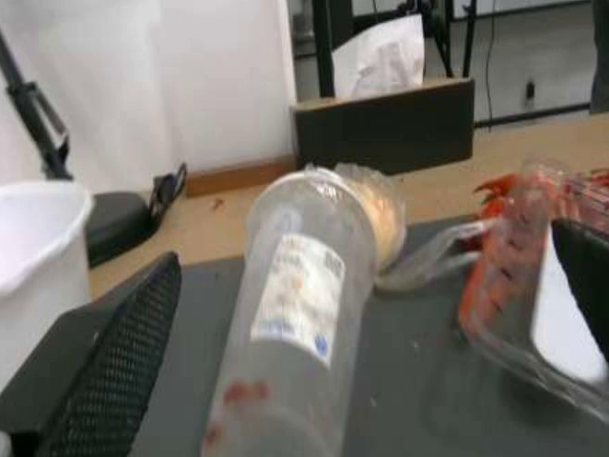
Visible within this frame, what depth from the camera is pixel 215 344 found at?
330 millimetres

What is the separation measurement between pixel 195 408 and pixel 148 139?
1.490ft

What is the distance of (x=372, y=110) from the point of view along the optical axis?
0.552m

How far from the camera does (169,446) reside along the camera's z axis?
25.6 cm

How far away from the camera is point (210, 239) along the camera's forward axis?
49.6 cm

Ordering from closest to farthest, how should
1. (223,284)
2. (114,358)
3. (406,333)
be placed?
(114,358) < (406,333) < (223,284)

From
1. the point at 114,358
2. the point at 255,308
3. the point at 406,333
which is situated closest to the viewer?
the point at 114,358

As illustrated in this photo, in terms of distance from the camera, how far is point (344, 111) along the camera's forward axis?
1.798ft

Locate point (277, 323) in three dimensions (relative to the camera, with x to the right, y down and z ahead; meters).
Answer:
(-0.012, 0.033, 0.207)

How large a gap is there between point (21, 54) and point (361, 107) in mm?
473

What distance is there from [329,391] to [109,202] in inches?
17.78

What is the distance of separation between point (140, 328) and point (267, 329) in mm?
108

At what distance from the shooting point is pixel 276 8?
58.2 cm

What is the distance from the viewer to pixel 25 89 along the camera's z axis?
0.521m

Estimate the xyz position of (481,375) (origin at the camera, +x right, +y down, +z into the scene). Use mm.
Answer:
(103, 64, 259)

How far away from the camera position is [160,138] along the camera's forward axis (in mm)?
662

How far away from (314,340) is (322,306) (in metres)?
0.017

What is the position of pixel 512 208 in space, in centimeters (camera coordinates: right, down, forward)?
(15.4, -1.1, 32.5)

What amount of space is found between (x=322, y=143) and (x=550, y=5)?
94.86 inches

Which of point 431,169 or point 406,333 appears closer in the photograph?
point 406,333

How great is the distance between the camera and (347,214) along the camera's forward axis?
0.865 ft

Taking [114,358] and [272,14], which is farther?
[272,14]
